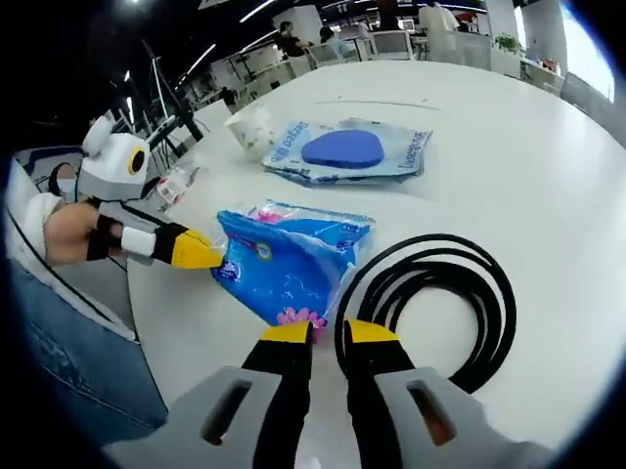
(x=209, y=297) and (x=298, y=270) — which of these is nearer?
(x=298, y=270)

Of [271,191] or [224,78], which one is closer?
[271,191]

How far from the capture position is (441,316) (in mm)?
113

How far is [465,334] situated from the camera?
0.326ft

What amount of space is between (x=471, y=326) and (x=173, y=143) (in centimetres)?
218.2

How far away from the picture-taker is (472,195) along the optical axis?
6.31 inches

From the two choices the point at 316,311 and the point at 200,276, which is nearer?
the point at 316,311

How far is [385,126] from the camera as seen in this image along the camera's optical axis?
24.5cm

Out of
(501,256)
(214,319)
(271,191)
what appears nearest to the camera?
(501,256)

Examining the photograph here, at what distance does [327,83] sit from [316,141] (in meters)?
0.46

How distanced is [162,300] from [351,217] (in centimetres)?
25.3

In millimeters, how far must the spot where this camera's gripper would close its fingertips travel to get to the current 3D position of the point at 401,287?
43

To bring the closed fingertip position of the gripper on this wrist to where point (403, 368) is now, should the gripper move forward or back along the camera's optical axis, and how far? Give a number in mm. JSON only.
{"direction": "back", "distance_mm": 68}

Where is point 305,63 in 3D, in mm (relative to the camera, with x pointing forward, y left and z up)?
(2703, 330, 2786)

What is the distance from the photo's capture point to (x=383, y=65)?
60.6 centimetres

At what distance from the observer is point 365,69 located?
1.968ft

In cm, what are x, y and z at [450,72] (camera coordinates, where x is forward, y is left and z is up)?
(43.3, -40.6, 50.2)

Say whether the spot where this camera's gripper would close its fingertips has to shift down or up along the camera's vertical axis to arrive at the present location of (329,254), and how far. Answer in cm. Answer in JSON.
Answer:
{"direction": "up", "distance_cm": 3.7}

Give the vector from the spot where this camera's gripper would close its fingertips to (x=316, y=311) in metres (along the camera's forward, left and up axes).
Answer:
(0.007, 0.017, -0.003)

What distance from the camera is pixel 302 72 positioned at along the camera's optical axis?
9.477 ft

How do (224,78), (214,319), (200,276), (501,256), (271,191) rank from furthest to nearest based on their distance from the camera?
1. (224,78)
2. (271,191)
3. (200,276)
4. (214,319)
5. (501,256)

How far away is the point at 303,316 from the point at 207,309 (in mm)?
107

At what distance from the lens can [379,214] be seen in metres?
0.18

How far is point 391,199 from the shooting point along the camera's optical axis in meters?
0.19

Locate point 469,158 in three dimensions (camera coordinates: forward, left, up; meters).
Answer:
(0.189, -0.170, 0.080)

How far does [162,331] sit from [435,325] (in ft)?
0.90

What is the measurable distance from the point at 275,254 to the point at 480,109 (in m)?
0.41
